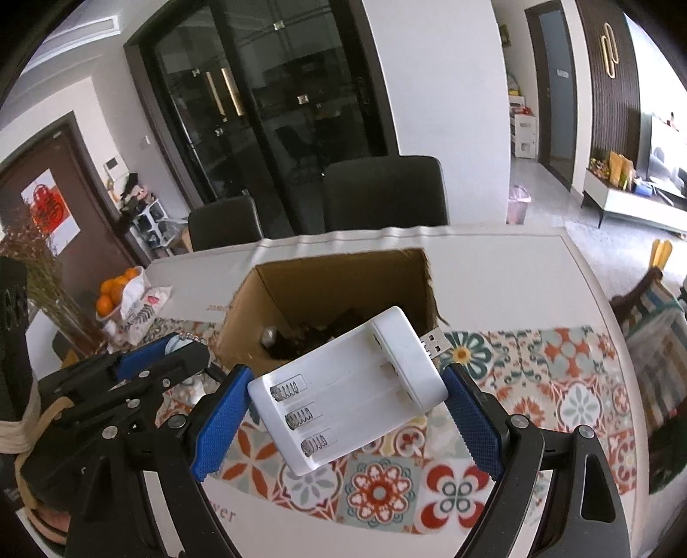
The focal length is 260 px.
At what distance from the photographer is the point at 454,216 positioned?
1.414m

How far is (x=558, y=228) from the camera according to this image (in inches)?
19.05

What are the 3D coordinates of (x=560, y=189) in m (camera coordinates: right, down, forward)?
(2.208, -1.109, 1.921)

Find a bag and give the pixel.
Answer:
(113, 293)

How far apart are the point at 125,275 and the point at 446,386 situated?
0.999 meters

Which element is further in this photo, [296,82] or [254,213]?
[296,82]

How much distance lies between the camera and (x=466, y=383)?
0.294ft

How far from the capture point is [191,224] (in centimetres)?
85.5

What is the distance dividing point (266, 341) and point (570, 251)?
63.4 cm

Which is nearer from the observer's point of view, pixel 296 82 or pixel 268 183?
pixel 296 82

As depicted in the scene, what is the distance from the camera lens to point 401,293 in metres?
0.351

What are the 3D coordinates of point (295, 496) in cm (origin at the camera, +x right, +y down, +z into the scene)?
(-6.7, 25.8, 26.3)

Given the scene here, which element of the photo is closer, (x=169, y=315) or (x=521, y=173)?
(x=169, y=315)

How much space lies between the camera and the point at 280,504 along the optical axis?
258 millimetres

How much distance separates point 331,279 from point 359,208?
19.31 inches

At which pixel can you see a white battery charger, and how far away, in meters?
(348, 389), 0.107 meters

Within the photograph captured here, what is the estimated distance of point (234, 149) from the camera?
4.873 ft

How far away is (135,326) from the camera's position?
538 millimetres

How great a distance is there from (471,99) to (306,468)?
4.678 feet
